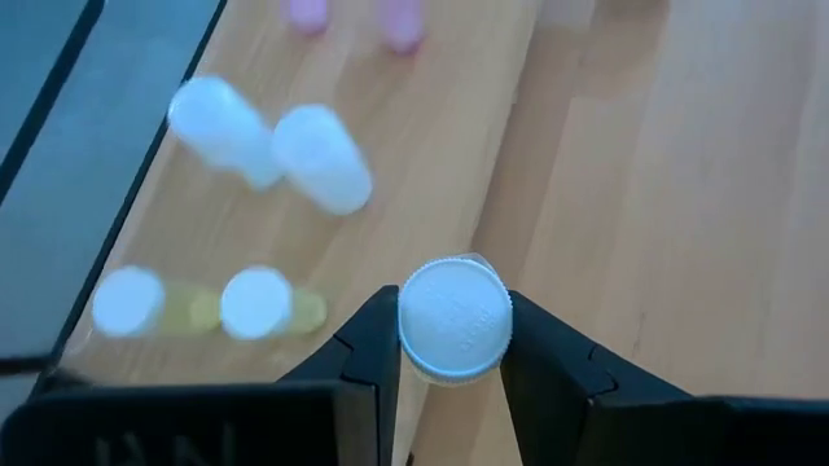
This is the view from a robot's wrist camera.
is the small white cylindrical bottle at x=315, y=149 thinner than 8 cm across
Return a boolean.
true
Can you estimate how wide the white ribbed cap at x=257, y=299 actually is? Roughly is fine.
3 cm
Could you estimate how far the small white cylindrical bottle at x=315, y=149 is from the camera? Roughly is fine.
18 cm
